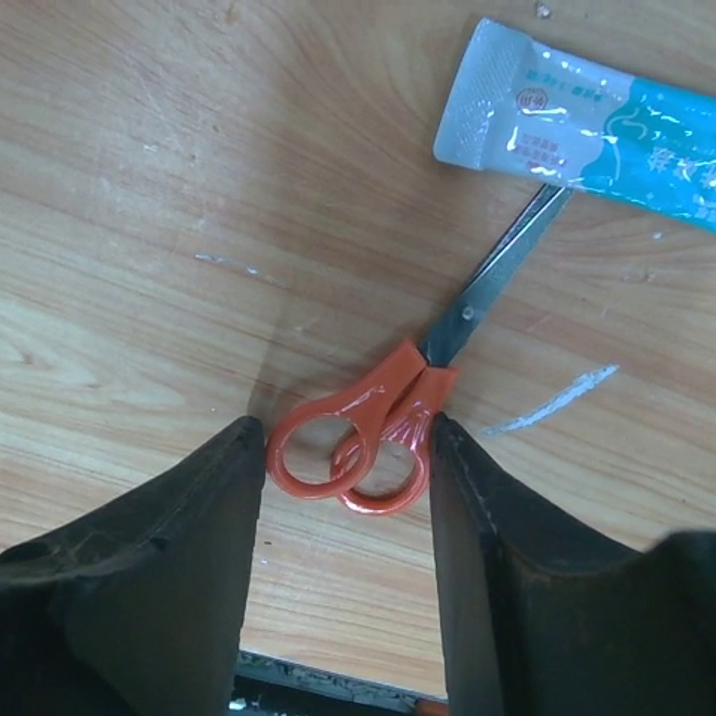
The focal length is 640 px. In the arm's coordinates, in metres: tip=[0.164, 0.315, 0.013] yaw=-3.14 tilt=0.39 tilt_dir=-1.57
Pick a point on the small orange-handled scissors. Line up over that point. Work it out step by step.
Small orange-handled scissors: at (391, 403)
Going straight down, the gripper lands at: (339, 429)
Gap right in the image: about 0.012 m
Gap up in the image: about 0.009 m
Image right, in the arm's axes = (cos(yaw), sin(yaw)) = (cos(-3.14), sin(-3.14)) = (-1.000, -0.002)
Image up, in the arm's axes = (-sin(yaw), cos(yaw)) = (0.002, -1.000)
Move = gap right * image right + gap up * image up = 0.012 * (-1.000, -0.002) + 0.009 * (0.002, -1.000) = (-0.012, -0.009) m
Target = tip + move = (0.164, 0.315) + (-0.012, -0.009) = (0.152, 0.306) m
Distance to move = sqrt((-0.012)^2 + (-0.009)^2) = 0.015 m
Lined up to begin with (within 0.02 m)? 0.015 < 0.02, so yes
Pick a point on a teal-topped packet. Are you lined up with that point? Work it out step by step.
Teal-topped packet: at (575, 126)
Going straight down, the gripper lands at: (339, 429)
Gap right in the image: about 0.044 m
Gap up in the image: about 0.068 m
Image right, in the arm's axes = (cos(yaw), sin(yaw)) = (cos(-3.14), sin(-3.14)) = (-1.000, -0.002)
Image up, in the arm's axes = (-sin(yaw), cos(yaw)) = (0.002, -1.000)
Move = gap right * image right + gap up * image up = 0.044 * (-1.000, -0.002) + 0.068 * (0.002, -1.000) = (-0.044, -0.068) m
Target = tip + move = (0.164, 0.315) + (-0.044, -0.068) = (0.120, 0.247) m
Distance to move = sqrt((-0.044)^2 + (-0.068)^2) = 0.081 m
Lined up (within 0.02 m)? 0.081 >= 0.02, so no
